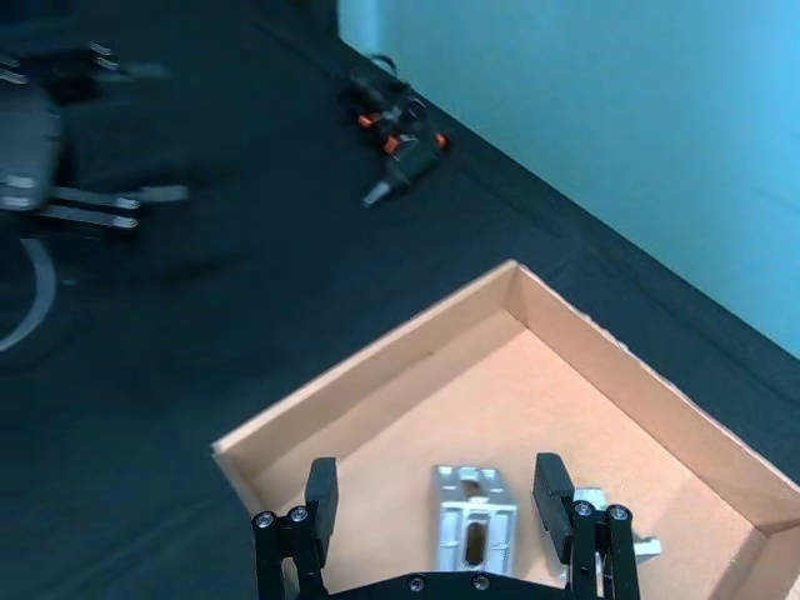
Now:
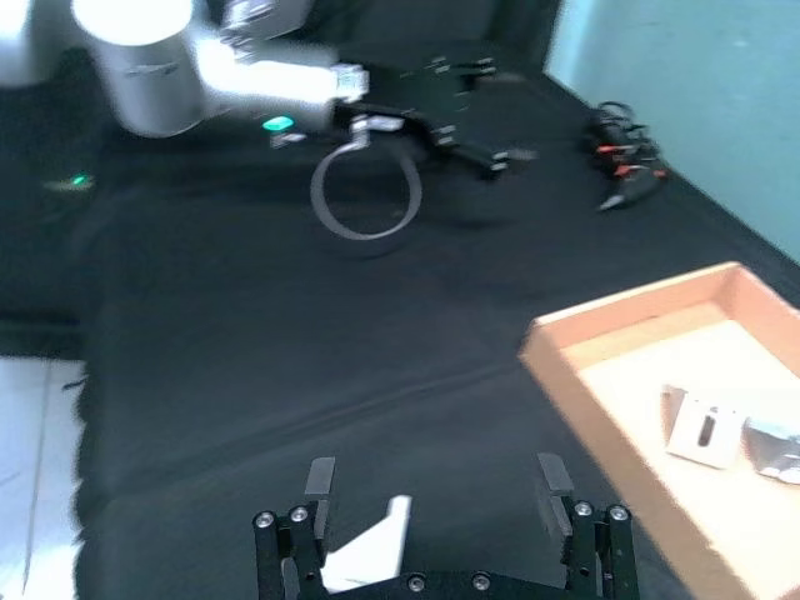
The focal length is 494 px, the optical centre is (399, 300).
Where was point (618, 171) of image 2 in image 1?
[386, 146]
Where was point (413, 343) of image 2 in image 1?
[61, 507]
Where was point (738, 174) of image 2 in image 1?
[559, 104]
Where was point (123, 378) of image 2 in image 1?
out of view
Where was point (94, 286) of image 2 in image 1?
out of view
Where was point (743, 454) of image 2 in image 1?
[533, 549]
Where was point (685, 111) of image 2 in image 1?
[495, 39]
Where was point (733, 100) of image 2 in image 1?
[537, 21]
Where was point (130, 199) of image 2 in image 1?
out of view
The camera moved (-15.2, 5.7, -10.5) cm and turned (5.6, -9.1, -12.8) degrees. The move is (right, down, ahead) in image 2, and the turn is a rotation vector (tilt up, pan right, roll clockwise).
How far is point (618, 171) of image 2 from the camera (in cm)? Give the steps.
Same point in image 1: (386, 146)
Lens distortion: small
Without the rotation = (386, 146) rotated by (-5.6, 9.1, 12.8) degrees = (493, 205)
Disparity in x = 493 - 618 = -125 px
Pixels from centre = 493 - 399 = 94 px
Depth = (focal length * move right - pixels from centre * move ahead) / disparity = (494 * (-15.2) - 94 * (-10.5)) / (-125) = (-7508.8 - (-987)) / (-125) = -6521.8 / (-125) = 52.2 cm
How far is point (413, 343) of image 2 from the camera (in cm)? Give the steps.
Same point in image 1: (61, 507)
Lens distortion: small
Without the rotation = (61, 507) rotated by (-5.6, 9.1, 12.8) degrees = (117, 474)
Disparity in x = 117 - 413 = -296 px
Pixels from centre = 117 - 399 = -282 px
Depth = (focal length * move right - pixels from centre * move ahead) / disparity = (494 * (-15.2) - (-282) * (-10.5)) / (-296) = (-7508.8 - 2961) / (-296) = -10469.8 / (-296) = 35.4 cm
